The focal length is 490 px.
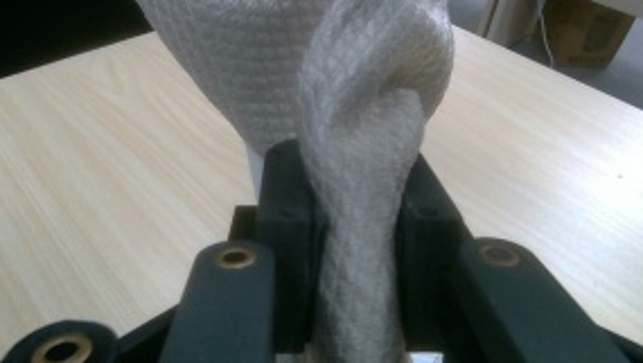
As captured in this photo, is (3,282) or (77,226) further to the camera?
(77,226)

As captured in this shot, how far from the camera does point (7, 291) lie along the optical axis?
0.265 m

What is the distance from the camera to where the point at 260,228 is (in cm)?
7.7

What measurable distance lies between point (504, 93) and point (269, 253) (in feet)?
1.445

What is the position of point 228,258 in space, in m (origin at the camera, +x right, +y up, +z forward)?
(-0.014, -0.011, 0.072)

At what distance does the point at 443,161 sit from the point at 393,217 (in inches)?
12.19

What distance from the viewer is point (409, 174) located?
9.1 cm

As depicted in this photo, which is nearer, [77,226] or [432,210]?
[432,210]

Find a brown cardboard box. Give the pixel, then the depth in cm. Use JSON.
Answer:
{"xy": [592, 28], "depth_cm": 170.4}

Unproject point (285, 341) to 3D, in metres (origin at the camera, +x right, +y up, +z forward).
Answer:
(-0.006, -0.025, 0.080)

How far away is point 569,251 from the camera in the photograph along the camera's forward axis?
0.331 m

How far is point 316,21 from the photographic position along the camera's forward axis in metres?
0.089

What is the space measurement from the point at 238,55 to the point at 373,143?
30 mm

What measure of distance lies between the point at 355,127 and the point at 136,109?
34.4cm

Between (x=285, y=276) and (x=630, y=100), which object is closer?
(x=285, y=276)

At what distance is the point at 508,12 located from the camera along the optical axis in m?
1.704

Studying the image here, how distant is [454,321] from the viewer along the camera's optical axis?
76mm

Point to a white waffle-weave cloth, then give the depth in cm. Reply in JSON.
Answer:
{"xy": [303, 23], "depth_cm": 8.9}

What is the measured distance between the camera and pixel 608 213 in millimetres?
361
